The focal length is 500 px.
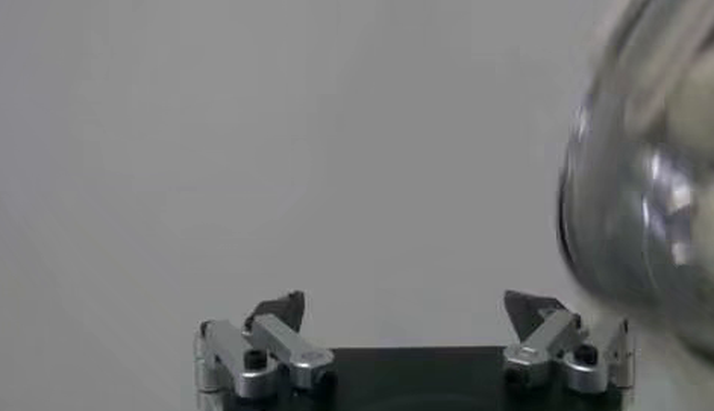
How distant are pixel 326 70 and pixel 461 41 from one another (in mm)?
117

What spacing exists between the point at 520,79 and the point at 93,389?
492 mm

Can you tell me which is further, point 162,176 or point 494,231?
point 162,176

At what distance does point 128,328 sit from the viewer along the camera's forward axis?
489mm

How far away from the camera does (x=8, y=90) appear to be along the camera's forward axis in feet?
1.647

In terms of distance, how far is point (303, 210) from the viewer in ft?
1.445

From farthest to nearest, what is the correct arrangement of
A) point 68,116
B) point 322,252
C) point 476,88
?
point 68,116, point 322,252, point 476,88

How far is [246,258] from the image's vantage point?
456 mm

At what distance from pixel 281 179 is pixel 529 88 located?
0.225m

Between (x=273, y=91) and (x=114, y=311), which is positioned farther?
(x=114, y=311)

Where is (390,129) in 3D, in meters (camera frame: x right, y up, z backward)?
(0.029, 0.064, -0.420)

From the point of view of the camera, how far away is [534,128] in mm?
396

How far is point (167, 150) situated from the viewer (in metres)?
0.469

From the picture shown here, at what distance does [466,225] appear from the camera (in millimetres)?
410

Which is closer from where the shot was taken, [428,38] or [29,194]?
[428,38]

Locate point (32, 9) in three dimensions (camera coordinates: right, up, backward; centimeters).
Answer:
(-31.9, 19.2, -49.2)

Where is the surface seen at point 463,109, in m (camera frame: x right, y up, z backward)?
(0.088, 0.079, -0.407)

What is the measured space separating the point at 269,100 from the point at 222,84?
48mm

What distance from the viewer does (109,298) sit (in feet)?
1.613

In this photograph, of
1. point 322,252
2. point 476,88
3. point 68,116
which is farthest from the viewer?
point 68,116

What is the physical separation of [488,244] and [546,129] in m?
0.104

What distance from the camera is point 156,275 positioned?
1.570 ft

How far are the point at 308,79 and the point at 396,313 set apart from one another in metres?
0.215
